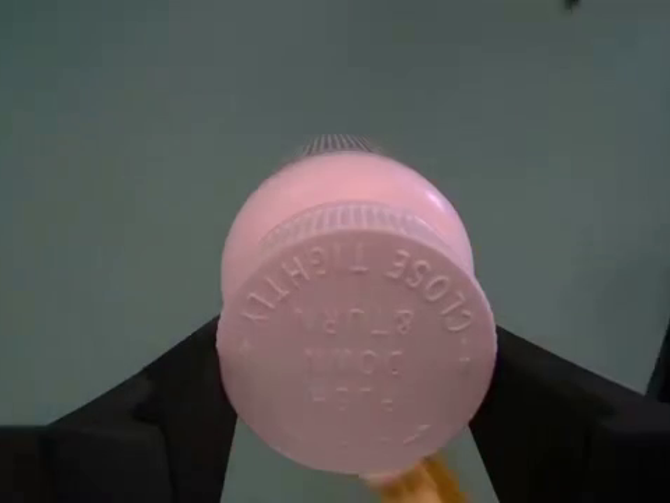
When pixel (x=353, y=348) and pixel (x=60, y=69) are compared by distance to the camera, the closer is pixel (x=353, y=348).
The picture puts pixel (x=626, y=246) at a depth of 0.323 m.
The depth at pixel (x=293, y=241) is 0.073 m.
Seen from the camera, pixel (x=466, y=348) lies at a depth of 0.080 m.
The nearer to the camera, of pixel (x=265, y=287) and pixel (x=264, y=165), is pixel (x=265, y=287).
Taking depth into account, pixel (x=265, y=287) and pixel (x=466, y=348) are 0.037 m apart.
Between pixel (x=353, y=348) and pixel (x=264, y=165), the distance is 0.214 m.
